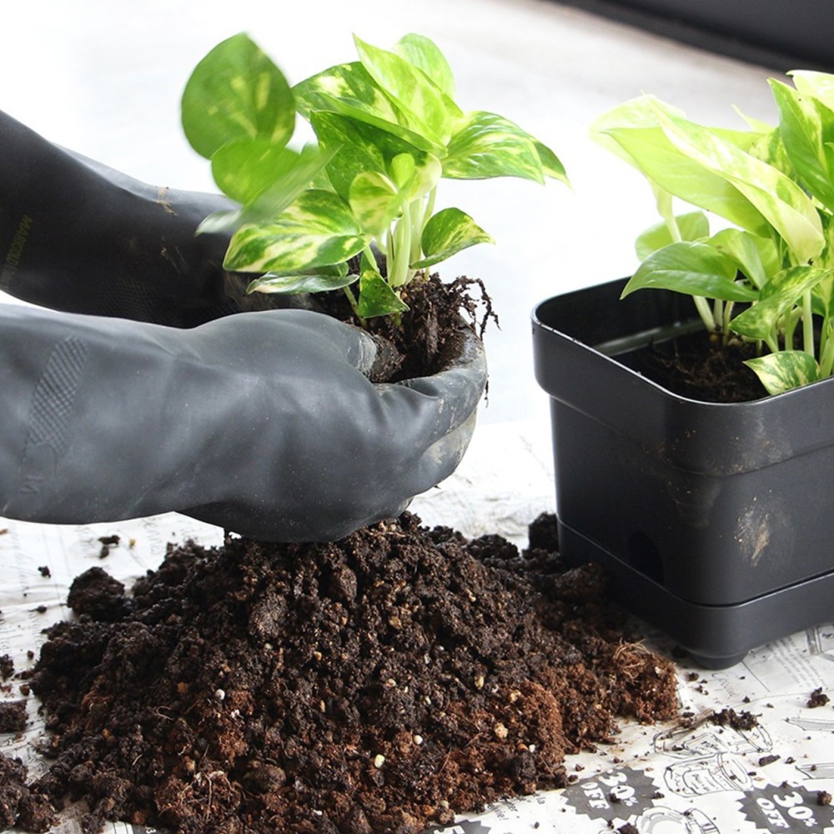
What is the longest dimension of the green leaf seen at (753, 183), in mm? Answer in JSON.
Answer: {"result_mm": 93}
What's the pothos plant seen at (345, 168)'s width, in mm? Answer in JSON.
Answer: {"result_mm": 158}
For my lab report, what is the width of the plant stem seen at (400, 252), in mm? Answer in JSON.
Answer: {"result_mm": 7}
